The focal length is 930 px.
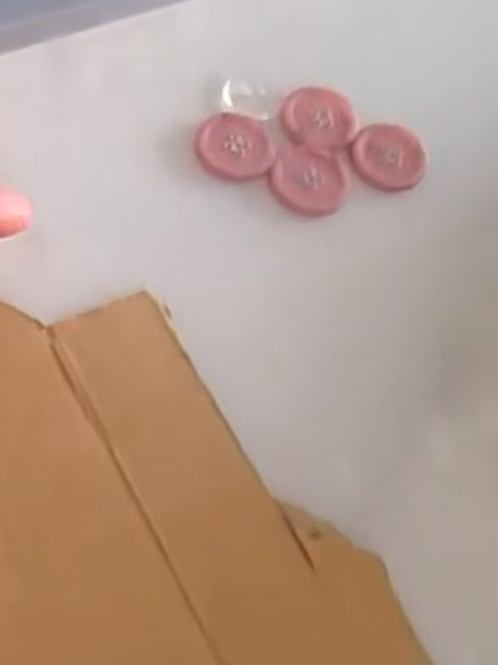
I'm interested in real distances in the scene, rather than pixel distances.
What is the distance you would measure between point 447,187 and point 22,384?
155 millimetres

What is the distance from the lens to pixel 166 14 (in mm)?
321

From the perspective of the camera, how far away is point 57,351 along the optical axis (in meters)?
0.250

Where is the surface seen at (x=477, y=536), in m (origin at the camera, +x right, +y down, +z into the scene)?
(0.060, 0.054, 0.264)

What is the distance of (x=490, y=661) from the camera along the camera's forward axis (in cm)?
24.9

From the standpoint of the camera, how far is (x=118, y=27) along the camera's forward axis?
0.311 metres

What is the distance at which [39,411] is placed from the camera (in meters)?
0.245

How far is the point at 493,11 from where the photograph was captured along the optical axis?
41.3cm

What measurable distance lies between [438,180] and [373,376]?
7.7 centimetres

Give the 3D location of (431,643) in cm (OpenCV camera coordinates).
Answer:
(4.4, 7.8, 24.6)

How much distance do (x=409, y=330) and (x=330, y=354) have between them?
0.089 ft

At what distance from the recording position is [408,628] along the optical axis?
0.800ft

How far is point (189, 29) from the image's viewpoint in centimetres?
32.9

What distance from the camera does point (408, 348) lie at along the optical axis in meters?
0.284

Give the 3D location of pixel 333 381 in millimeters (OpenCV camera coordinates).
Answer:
(23, 14, 272)
